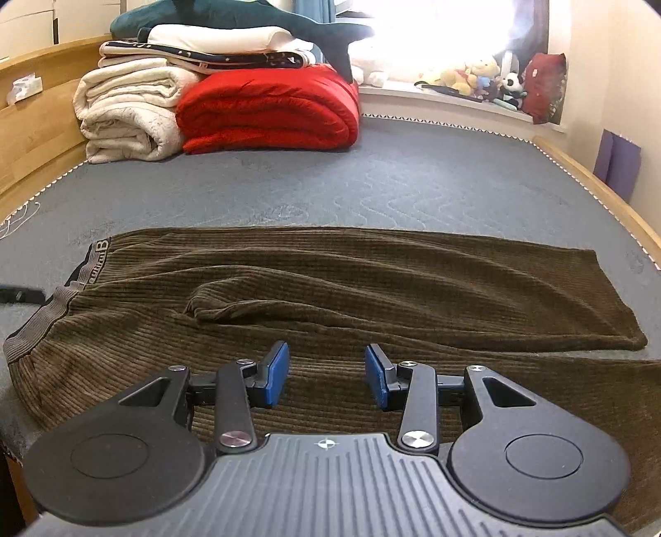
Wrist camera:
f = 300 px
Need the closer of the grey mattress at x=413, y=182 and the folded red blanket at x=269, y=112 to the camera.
The grey mattress
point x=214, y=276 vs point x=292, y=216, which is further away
Point x=292, y=216
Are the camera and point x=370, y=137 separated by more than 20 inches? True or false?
True
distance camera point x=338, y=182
26.9 inches
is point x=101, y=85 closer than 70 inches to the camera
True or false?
True
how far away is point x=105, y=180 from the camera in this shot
31.4 inches
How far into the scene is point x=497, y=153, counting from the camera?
36.5 inches
